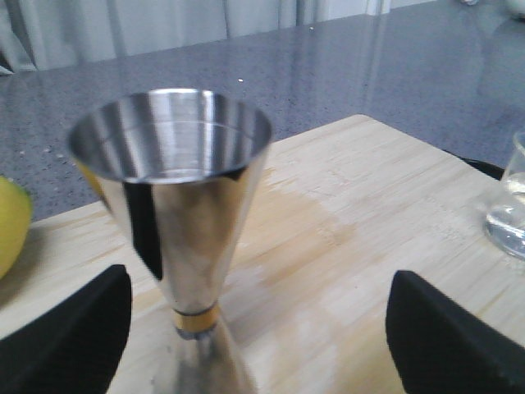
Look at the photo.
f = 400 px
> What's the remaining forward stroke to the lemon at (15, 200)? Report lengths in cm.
Roughly 7.8 cm.
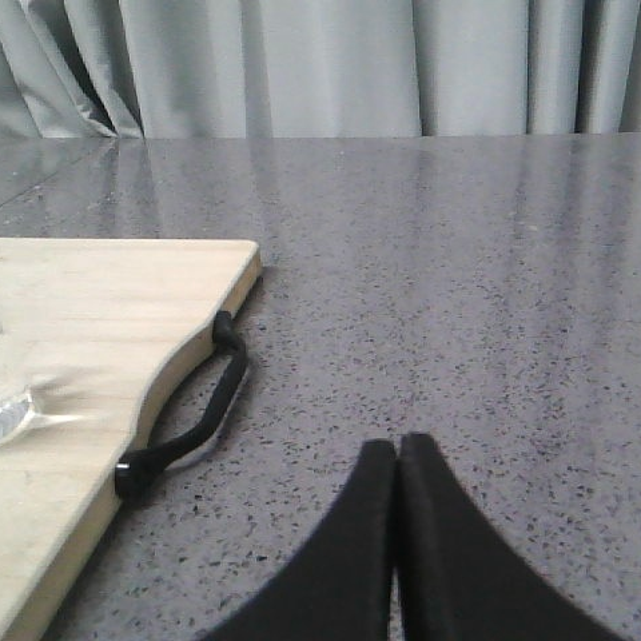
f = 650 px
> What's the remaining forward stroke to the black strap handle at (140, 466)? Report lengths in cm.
Roughly 8.3 cm.
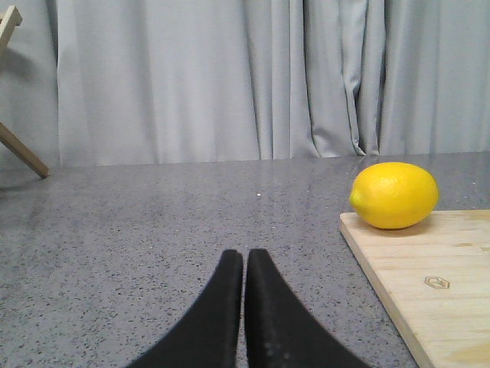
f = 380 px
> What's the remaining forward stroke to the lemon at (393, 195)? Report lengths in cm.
Roughly 21.0 cm.
